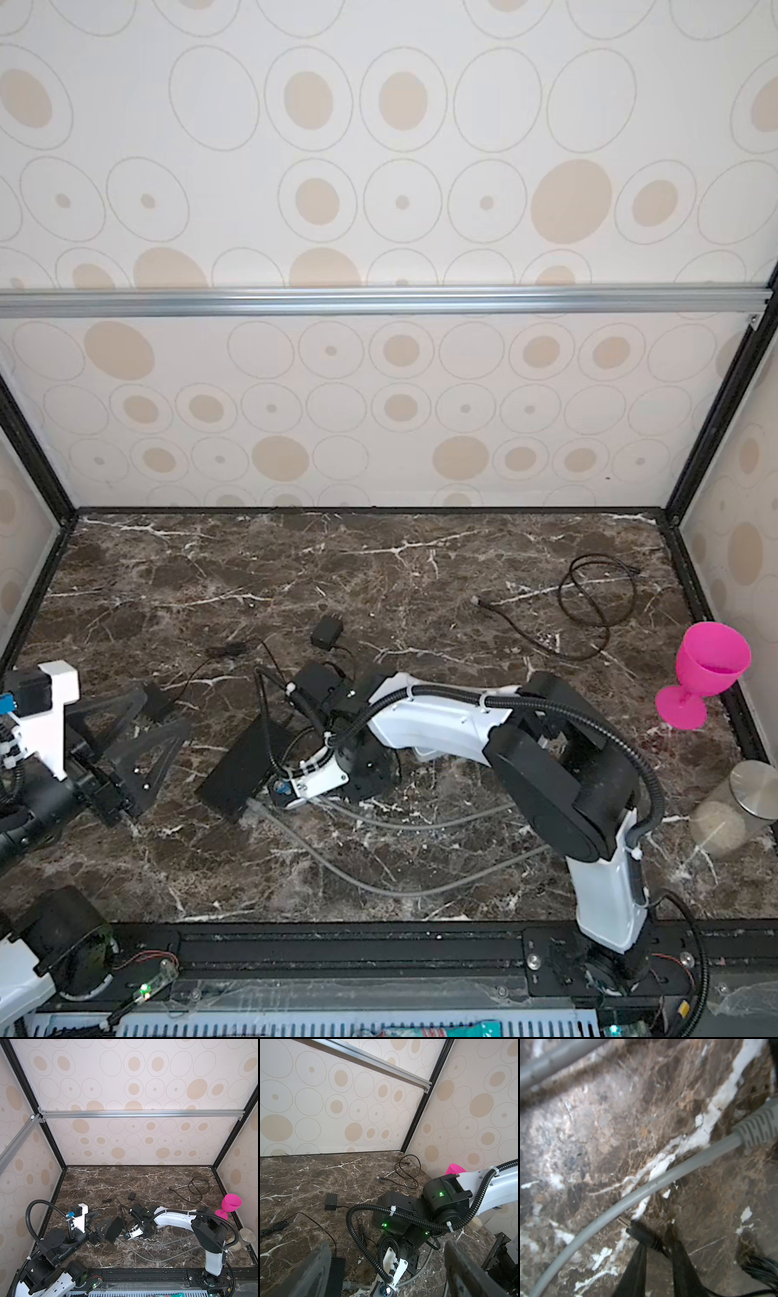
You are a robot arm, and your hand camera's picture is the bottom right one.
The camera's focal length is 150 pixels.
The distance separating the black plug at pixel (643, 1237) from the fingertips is 1.4 centimetres.
